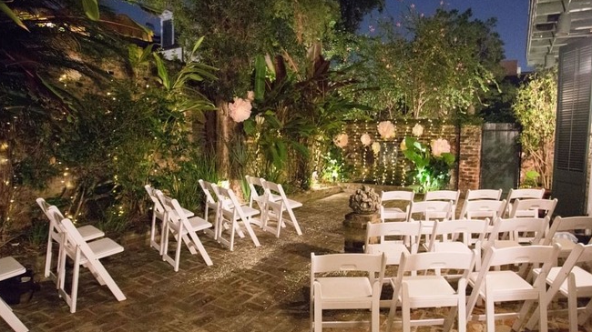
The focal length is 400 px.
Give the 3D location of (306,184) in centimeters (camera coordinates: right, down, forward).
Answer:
(24, 40, 880)

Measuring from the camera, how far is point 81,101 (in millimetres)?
5016

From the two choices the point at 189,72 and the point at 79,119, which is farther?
the point at 189,72

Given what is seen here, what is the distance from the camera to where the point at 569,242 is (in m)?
3.91

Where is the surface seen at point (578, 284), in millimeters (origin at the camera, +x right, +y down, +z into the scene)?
(2003, 838, 2745)

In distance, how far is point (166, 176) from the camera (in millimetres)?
5983

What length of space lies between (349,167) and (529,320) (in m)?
7.23

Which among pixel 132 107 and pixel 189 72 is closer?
pixel 132 107

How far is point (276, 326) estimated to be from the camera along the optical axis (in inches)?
123

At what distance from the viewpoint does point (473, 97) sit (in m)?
11.7

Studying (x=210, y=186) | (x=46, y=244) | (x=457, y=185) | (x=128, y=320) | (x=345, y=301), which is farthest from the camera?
(x=457, y=185)

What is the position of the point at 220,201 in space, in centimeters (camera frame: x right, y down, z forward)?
(-92, 44, 502)

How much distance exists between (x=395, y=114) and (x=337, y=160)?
2.87 meters

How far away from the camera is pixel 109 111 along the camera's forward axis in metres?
5.34

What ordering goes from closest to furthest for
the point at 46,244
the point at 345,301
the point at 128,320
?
the point at 345,301 → the point at 128,320 → the point at 46,244

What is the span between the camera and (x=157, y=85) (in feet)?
20.9

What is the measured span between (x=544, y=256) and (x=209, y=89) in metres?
5.68

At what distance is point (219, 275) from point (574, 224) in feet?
11.1

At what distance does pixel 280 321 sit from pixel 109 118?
137 inches

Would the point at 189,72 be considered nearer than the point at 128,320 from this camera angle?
No

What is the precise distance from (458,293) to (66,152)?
14.8ft

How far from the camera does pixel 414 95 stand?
10.6 metres

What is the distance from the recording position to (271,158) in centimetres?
761
